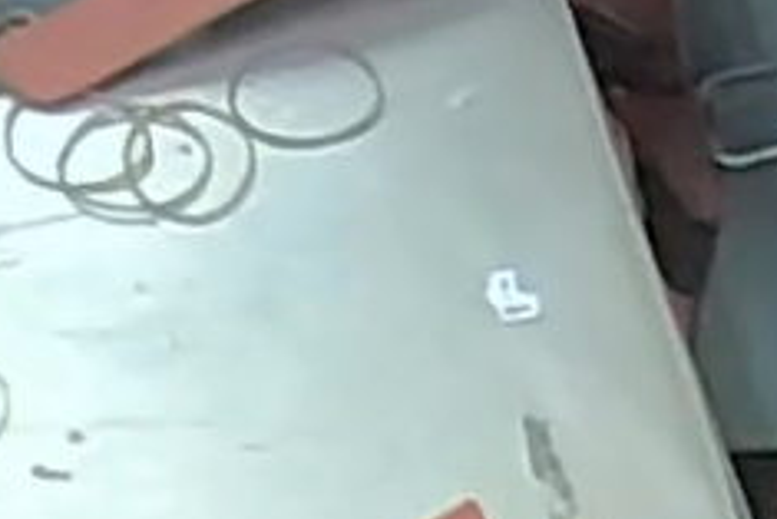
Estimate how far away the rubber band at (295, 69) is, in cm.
66.0
